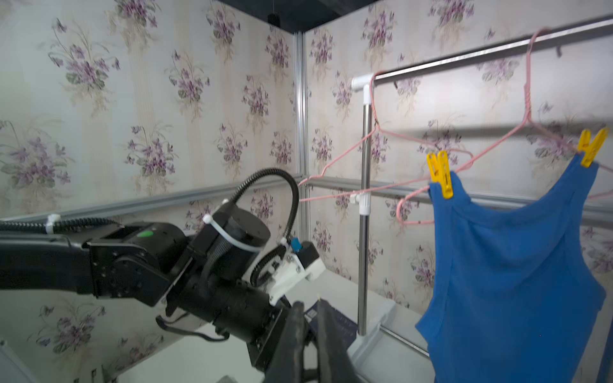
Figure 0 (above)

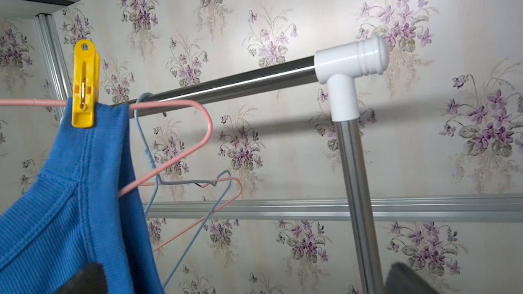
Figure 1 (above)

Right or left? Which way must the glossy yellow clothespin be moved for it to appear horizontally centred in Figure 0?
left
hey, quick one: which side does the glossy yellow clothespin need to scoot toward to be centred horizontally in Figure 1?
right
